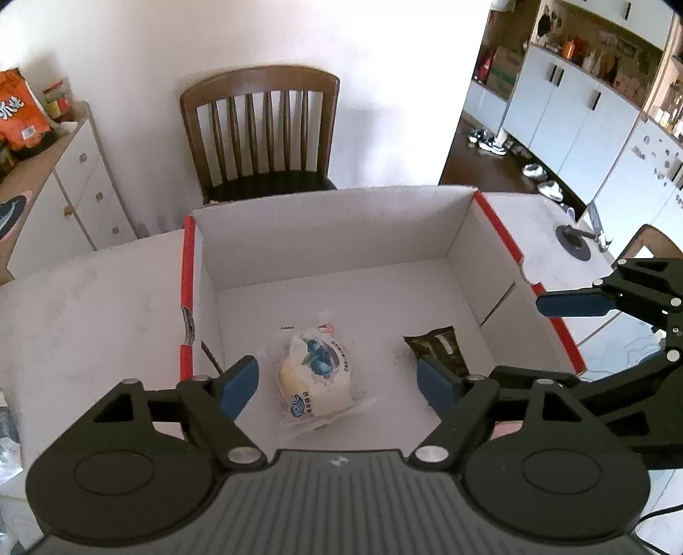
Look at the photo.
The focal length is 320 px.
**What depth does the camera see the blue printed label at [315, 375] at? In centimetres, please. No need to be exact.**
about 23 centimetres

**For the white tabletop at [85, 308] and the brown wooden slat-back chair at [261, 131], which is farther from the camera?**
the brown wooden slat-back chair

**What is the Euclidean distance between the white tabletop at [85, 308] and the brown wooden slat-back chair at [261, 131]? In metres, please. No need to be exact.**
about 0.78 metres

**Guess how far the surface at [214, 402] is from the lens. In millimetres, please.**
about 81 millimetres

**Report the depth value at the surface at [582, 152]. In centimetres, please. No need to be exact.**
about 150 centimetres

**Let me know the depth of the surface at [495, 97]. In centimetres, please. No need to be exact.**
about 204 centimetres

